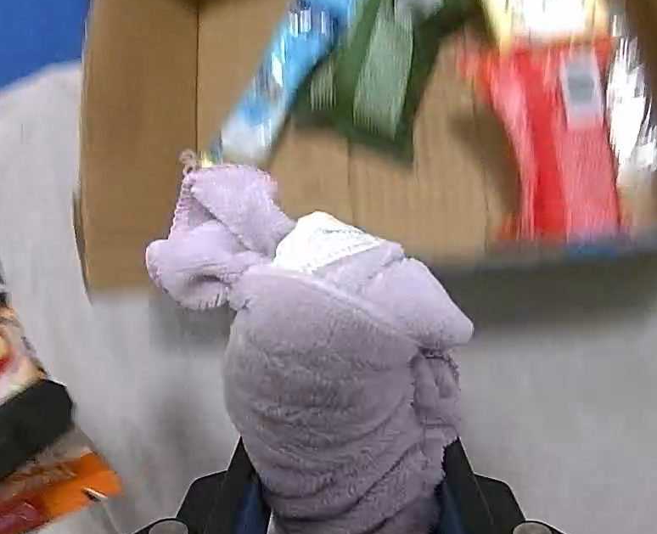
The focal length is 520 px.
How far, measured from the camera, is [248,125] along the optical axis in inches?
11.92

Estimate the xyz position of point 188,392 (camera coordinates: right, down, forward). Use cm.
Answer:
(-9.3, 8.1, 33.0)

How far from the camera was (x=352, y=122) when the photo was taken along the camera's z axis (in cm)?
27.9

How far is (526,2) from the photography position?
0.695 feet

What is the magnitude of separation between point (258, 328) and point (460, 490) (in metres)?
0.047

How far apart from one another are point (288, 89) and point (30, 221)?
11.14 inches

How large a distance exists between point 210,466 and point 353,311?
0.278m

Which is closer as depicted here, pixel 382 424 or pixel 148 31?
pixel 382 424

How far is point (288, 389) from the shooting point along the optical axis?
0.277ft

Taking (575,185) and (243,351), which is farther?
(575,185)

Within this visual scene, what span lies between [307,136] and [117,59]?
128 mm

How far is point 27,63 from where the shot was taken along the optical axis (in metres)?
0.654

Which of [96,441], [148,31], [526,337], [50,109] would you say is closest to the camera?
[526,337]

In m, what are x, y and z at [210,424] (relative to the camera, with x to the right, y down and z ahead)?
(-0.077, 0.100, 0.321)

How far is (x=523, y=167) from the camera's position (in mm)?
216

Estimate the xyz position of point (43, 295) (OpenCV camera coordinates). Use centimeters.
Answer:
(-24.5, 2.1, 40.3)

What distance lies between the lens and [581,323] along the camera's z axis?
0.234 meters

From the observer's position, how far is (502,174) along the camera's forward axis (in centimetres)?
25.8

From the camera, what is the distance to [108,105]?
0.905 ft

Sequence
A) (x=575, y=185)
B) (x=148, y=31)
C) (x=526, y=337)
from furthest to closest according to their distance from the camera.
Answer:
(x=148, y=31), (x=526, y=337), (x=575, y=185)

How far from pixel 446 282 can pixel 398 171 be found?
0.067 meters

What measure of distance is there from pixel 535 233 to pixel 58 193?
374 millimetres
